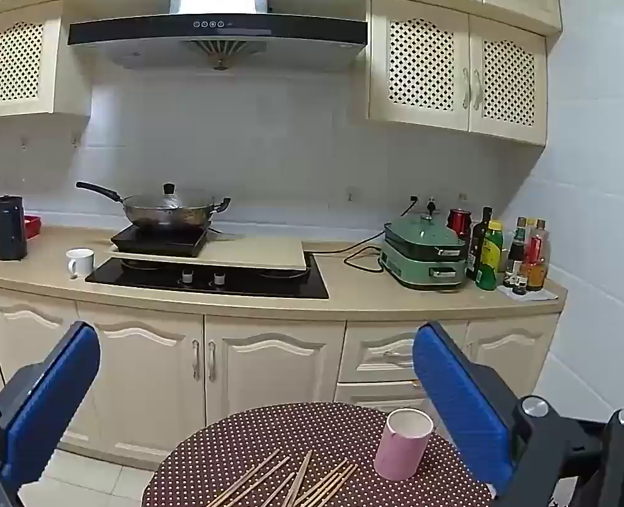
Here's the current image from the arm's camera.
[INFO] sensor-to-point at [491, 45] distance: 114.5 centimeters
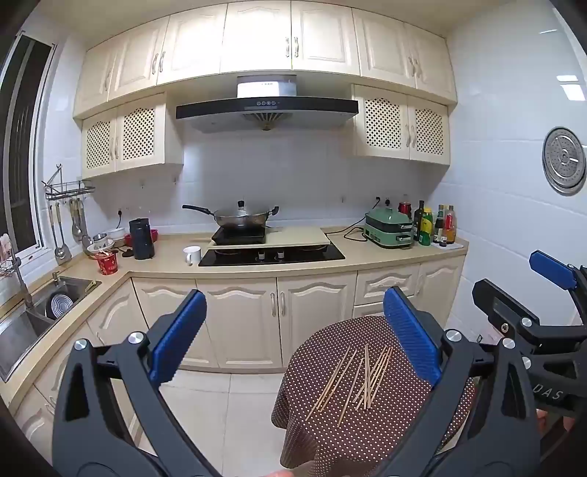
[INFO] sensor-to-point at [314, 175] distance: 152.2 centimeters
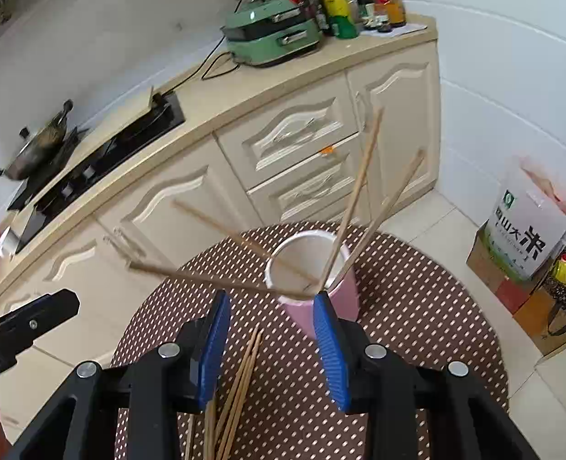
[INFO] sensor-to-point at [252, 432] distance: 26.0 centimeters
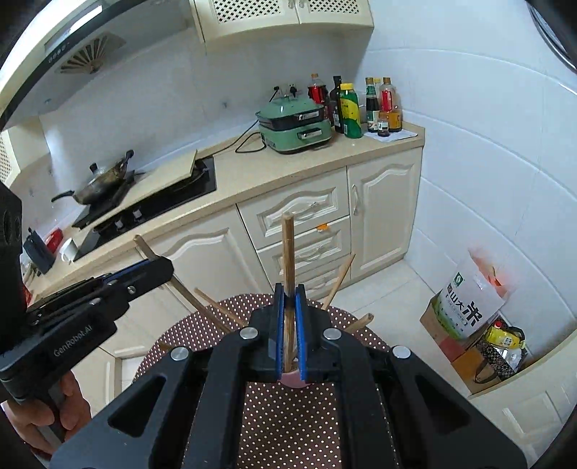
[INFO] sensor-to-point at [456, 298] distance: 65.6 centimeters
